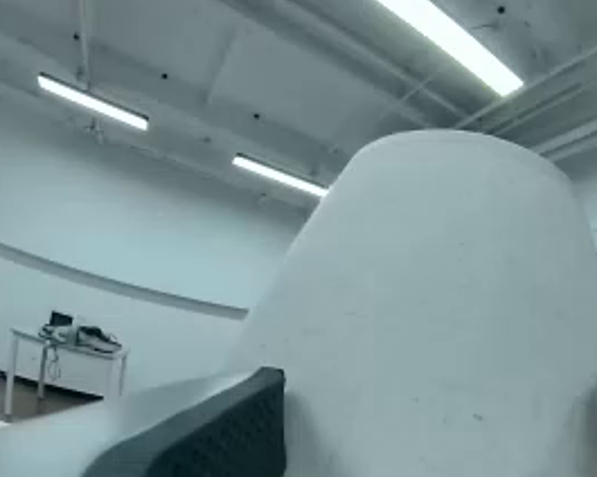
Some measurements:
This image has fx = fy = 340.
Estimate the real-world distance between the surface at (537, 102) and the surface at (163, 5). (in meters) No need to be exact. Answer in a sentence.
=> The real-world distance between the surface at (537, 102) and the surface at (163, 5) is approximately 3.5 m.
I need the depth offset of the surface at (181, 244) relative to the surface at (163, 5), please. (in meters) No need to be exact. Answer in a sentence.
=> The depth gap between the surface at (163, 5) and the farther surface at (181, 244) is 2.0 m.
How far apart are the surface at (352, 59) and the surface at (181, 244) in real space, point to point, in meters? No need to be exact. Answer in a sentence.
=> distance from the surface at (352, 59) to the surface at (181, 244) is roughly 3.3 m
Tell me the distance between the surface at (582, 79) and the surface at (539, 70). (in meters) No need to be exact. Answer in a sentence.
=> In the real scene, the surface at (582, 79) and the surface at (539, 70) are separated by 0.6 m, point to point.
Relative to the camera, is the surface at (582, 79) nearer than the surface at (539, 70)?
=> Yes
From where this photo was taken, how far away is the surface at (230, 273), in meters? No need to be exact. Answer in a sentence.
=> The distance between the lens and the surface at (230, 273) is 5.1 m.
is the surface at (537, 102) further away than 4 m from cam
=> No
